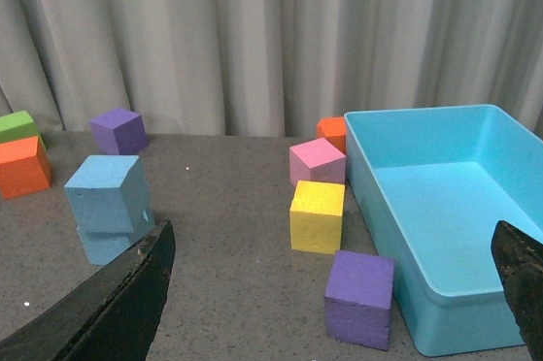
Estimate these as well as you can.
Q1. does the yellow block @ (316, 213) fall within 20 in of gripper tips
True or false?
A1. True

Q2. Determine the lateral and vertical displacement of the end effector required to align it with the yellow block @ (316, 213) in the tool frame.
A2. Right: 0.6 in, down: 8.2 in

